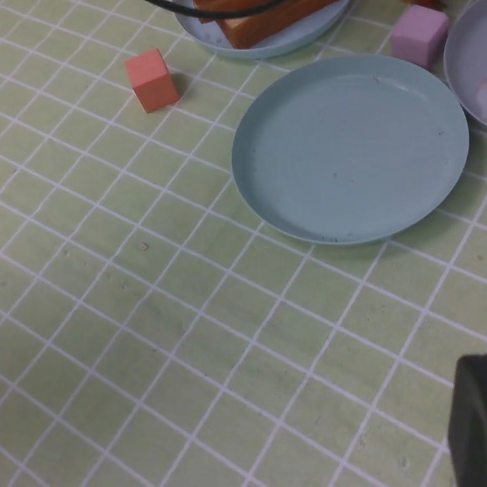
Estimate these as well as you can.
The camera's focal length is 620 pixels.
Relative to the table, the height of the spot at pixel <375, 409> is 0.0 cm.
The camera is 41.9 cm above the table.
